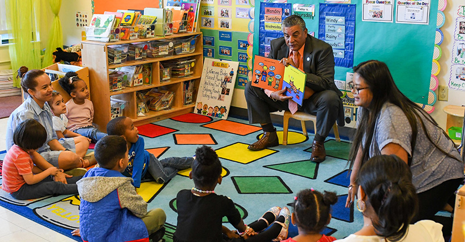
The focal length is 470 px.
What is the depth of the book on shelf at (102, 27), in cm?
447.3
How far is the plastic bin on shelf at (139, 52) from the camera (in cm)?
475.4
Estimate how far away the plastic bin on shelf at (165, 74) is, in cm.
509.4
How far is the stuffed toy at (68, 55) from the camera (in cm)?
584.0
